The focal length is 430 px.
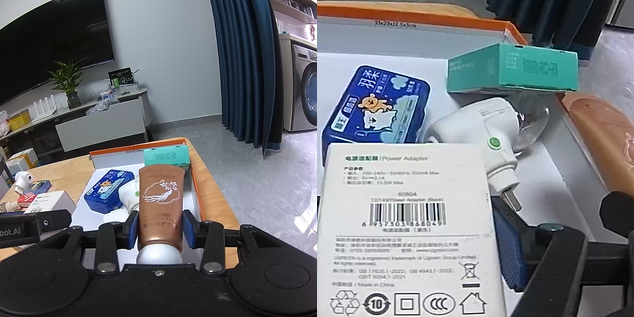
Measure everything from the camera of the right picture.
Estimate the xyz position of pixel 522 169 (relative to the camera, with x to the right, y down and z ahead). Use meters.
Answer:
(0.037, 0.009, 0.338)

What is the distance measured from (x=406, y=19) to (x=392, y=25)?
0.014 meters

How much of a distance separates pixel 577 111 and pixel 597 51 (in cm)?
141.9

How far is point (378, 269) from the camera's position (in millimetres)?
121

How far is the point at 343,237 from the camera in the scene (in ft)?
0.415

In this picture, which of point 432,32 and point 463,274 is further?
point 432,32

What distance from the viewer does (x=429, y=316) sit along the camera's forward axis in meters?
0.113

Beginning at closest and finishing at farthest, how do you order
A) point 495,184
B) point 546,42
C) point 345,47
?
point 495,184
point 345,47
point 546,42

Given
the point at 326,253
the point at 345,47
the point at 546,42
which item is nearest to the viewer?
the point at 326,253

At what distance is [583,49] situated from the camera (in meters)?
1.331

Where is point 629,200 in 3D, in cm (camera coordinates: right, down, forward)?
(7.0, 2.0, 18.6)

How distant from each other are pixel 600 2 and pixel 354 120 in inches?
44.54

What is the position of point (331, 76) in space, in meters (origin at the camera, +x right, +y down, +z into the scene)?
(-0.123, -0.070, 0.352)

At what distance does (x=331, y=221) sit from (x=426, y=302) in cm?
4.1

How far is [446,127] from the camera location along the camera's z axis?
0.276 metres

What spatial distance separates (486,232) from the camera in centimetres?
13.4

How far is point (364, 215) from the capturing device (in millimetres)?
133

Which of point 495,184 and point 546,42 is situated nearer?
point 495,184

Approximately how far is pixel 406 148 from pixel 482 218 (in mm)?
39

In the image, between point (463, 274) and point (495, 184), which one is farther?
point (495, 184)

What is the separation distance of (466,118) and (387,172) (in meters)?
0.139

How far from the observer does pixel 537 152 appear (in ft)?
1.177

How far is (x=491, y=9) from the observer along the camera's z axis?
1.492m
